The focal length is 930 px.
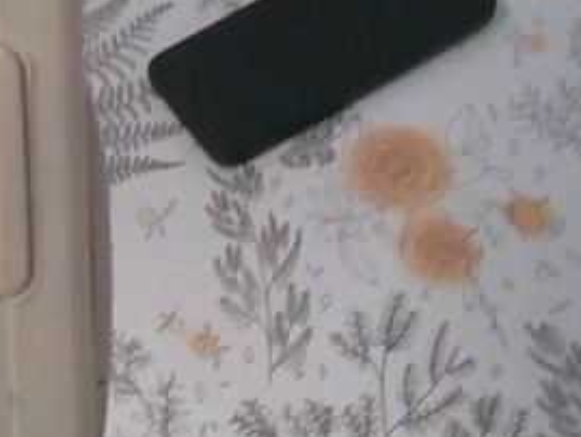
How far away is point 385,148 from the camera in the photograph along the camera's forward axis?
1.342 feet

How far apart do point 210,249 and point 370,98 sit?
0.331 feet

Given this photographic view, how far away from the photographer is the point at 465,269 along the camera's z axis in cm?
37.9

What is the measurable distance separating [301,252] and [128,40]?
141 millimetres

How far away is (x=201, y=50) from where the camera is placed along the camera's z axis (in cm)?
42.7

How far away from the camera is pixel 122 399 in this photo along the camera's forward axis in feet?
1.133

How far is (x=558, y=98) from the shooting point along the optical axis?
42.3 centimetres

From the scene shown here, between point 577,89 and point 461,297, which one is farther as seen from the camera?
point 577,89

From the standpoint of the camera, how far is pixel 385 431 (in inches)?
13.53

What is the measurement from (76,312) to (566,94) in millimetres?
385

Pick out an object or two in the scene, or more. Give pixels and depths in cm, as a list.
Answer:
- beige phone case [14,139]: 6.2 cm

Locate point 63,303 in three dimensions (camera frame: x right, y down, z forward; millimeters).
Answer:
(-17, 6, 66)

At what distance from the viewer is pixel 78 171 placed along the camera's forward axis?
2.57 inches

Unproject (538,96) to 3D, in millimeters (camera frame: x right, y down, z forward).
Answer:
(100, -51, 424)

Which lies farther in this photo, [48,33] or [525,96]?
[525,96]

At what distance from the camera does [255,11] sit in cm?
43.9

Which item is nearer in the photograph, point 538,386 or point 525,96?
point 538,386

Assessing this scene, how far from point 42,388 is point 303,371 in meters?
0.292
